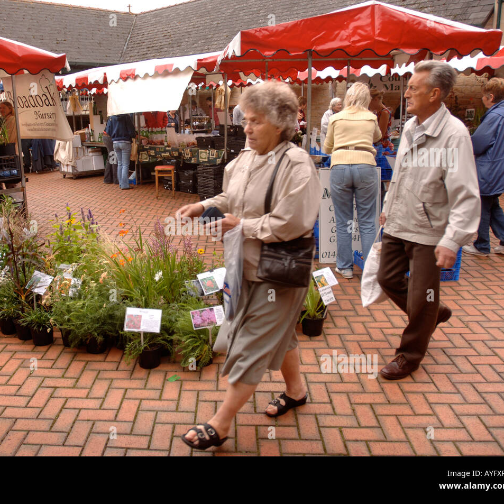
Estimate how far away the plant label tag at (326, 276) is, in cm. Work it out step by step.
Edges: (315, 281), (334, 274)
True size ~ 16.9 cm
Apparent size = sqrt((334 - 315)**2 + (281 - 274)**2) = 20 px
Focal length ~ 490 px
Distance = focal length * true size / apparent size = 490 * 16.9 / 20 = 414.1 cm
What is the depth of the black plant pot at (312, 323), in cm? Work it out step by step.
Edges: (325, 307), (303, 333)
True size ~ 29.4 cm
Apparent size = sqrt((325 - 303)**2 + (333 - 307)**2) = 34 px
Distance = focal length * true size / apparent size = 490 * 29.4 / 34 = 423.7 cm
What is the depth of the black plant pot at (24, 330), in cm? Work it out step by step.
Edges: (19, 322), (19, 339)
True size ~ 15.2 cm
Apparent size = 339 - 322 = 17 px
Distance = focal length * true size / apparent size = 490 * 15.2 / 17 = 438.1 cm
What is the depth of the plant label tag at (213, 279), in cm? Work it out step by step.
Edges: (196, 277), (226, 269)
True size ~ 23.2 cm
Apparent size = sqrt((226 - 196)**2 + (277 - 269)**2) = 31 px
Distance = focal length * true size / apparent size = 490 * 23.2 / 31 = 366.7 cm
